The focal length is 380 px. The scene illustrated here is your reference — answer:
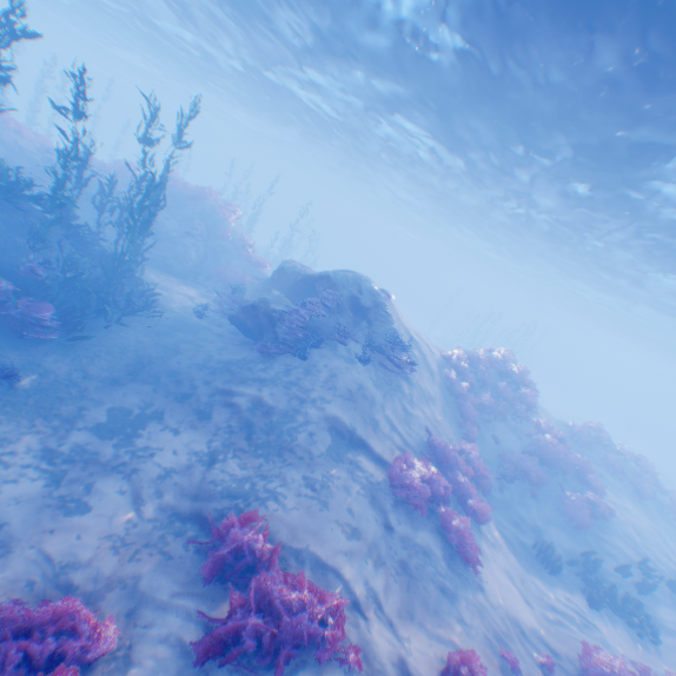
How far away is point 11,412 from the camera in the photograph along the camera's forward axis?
26.4 feet

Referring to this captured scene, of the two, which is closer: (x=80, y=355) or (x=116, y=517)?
(x=116, y=517)

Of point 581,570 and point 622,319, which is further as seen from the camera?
point 622,319

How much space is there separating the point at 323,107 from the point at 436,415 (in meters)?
21.5

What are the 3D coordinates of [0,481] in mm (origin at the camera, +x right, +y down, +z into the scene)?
(-6287, 2665, 7003)

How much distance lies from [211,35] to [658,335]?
158ft

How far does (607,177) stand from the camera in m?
15.1

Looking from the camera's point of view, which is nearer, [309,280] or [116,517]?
[116,517]

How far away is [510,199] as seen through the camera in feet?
76.6

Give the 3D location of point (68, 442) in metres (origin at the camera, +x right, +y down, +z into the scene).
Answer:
(-5.78, 2.24, 8.08)

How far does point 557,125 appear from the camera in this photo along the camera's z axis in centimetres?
1349

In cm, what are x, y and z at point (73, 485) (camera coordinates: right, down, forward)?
(-524, 293, 746)

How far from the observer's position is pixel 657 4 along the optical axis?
7742mm

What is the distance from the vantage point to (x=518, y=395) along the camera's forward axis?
62.1 feet

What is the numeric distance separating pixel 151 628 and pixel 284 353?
775 centimetres

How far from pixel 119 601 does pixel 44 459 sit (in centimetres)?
345

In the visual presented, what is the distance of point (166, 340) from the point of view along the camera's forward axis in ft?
40.1

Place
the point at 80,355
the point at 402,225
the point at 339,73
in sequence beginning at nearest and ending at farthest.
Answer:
the point at 80,355 → the point at 339,73 → the point at 402,225

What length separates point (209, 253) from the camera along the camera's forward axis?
21784 mm

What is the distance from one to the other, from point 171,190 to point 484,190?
19.6 m

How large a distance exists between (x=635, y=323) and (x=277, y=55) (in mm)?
42216

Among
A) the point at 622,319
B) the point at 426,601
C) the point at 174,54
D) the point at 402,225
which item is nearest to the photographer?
the point at 426,601

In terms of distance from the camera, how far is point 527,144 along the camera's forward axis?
15863 mm
